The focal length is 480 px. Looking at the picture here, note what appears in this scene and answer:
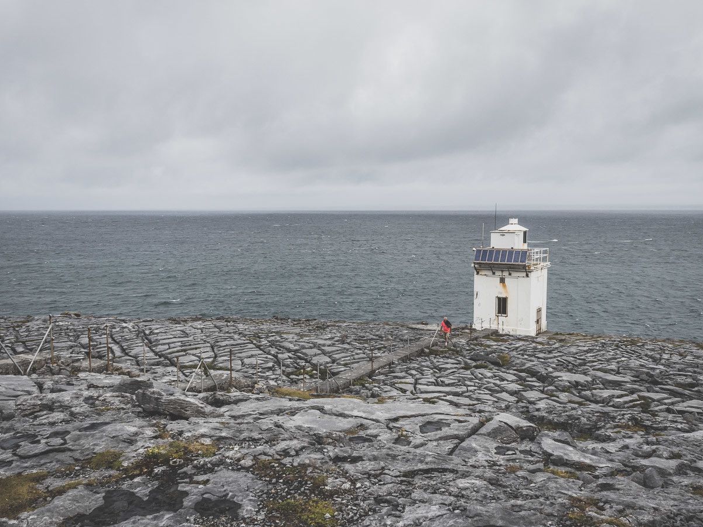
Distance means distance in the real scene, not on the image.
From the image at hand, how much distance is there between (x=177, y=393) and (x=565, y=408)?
1027 cm

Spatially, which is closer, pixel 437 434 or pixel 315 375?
pixel 437 434

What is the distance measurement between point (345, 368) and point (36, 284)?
58.0 meters

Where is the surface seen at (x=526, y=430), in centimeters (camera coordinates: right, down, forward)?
(393, 373, 1079)

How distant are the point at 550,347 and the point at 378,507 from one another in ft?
58.5

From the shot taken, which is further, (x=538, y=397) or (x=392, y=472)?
(x=538, y=397)

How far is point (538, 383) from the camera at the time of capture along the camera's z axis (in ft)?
53.9

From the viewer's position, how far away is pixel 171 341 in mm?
24189

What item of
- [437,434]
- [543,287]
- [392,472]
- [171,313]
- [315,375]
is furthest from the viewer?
[171,313]

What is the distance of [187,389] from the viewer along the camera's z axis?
44.5 feet

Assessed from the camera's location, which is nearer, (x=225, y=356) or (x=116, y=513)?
(x=116, y=513)

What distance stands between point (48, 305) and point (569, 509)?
5486 centimetres

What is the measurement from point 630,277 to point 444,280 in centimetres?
2775

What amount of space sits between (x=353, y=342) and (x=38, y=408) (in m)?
14.9

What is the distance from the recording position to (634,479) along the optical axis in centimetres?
862

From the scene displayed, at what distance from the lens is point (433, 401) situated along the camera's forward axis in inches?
554

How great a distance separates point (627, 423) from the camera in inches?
484

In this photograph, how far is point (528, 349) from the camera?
72.4ft

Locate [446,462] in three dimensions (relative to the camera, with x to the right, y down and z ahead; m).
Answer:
(1.74, 3.63, 8.81)

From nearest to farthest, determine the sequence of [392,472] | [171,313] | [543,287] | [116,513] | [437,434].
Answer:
[116,513], [392,472], [437,434], [543,287], [171,313]

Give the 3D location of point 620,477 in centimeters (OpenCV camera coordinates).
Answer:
(489, 389, 874)

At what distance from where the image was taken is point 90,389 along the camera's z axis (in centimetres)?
1232

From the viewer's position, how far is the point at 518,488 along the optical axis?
313 inches
